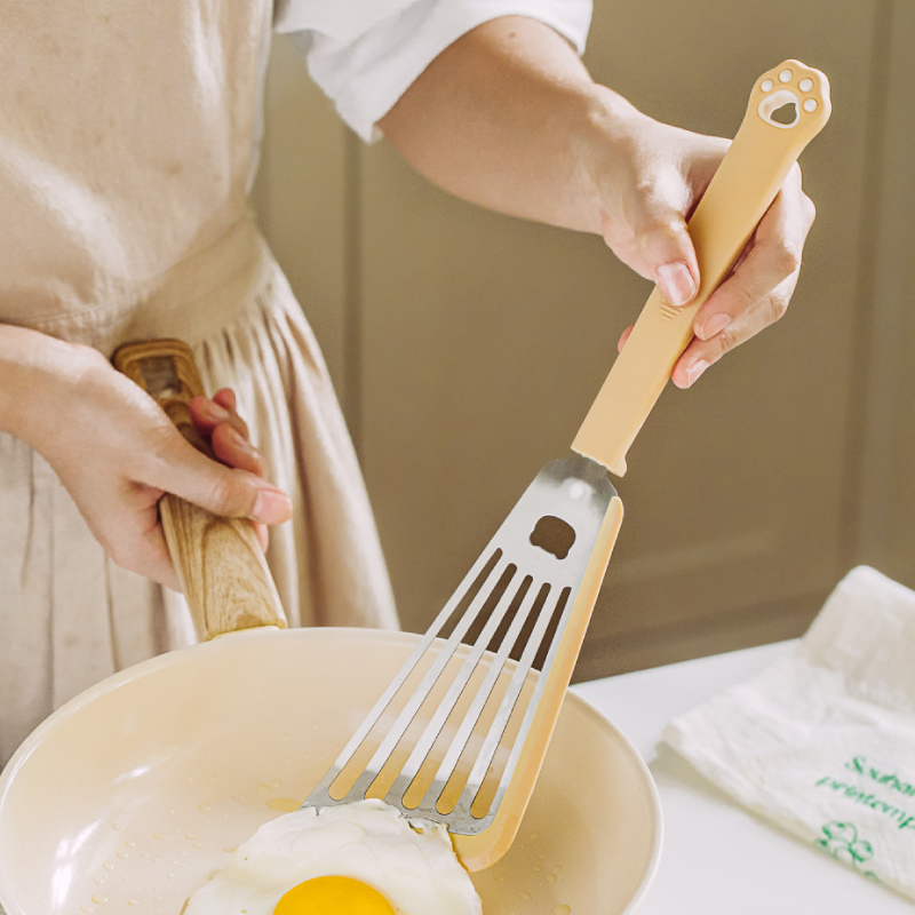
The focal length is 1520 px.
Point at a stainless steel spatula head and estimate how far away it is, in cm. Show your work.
Position in the image: (479, 678)
Opposite edges: (397, 805), (596, 466)
Apparent size = sqrt((596 - 397)^2 + (805 - 466)^2) = 393 px
True size ≈ 13.3 cm
Distance from the camera = focal length * true size / apparent size = 1520 * 13.3 / 393 = 51.4 cm
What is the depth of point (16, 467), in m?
0.670
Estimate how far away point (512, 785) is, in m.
0.490
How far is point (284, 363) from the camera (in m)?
0.745
